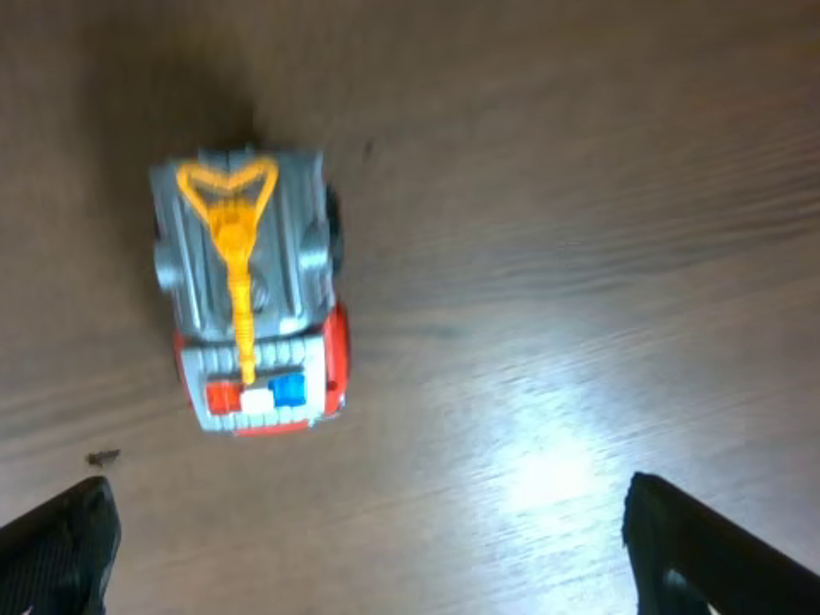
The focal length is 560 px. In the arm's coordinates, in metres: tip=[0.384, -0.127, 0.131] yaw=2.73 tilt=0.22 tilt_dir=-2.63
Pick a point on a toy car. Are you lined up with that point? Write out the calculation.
Toy car: at (250, 241)
Going straight down, the gripper lands at: (325, 365)
Error right in the image: about -0.020 m
Error up in the image: about 0.037 m
Image right, in the arm's axes = (cos(yaw), sin(yaw)) = (cos(2.73), sin(2.73)) = (-0.916, 0.400)
Image up, in the arm's axes = (-sin(yaw), cos(yaw)) = (-0.400, -0.916)
Move = error right * image right + error up * image up = -0.020 * (-0.916, 0.400) + 0.037 * (-0.400, -0.916) = (0.004, -0.042) m
New position = tip + move = (0.384, -0.127) + (0.004, -0.042) = (0.388, -0.169) m
Length of the move = sqrt(0.004^2 + (-0.042)^2) = 0.042 m
Lined up (within 0.02 m)? 0.042 >= 0.02, so no
